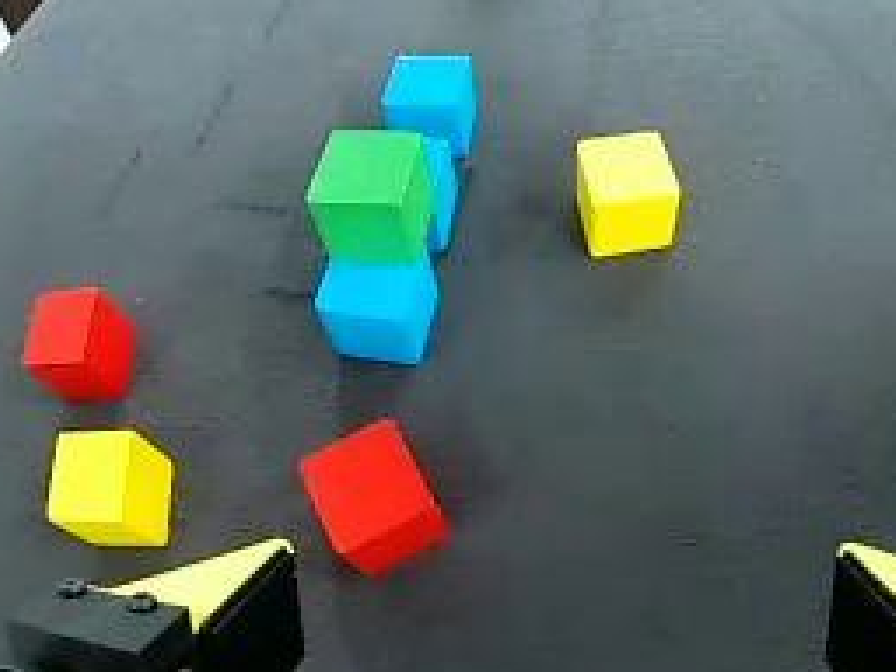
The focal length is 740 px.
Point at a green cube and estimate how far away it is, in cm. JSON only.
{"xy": [369, 197], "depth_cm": 20.6}
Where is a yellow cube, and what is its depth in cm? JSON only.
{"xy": [624, 180], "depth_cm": 24.6}
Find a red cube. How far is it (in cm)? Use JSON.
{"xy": [376, 505], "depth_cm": 18.6}
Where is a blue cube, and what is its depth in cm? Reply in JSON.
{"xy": [376, 306], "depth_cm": 21.9}
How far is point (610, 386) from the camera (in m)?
0.238
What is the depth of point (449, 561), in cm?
20.6
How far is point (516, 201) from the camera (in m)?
0.281
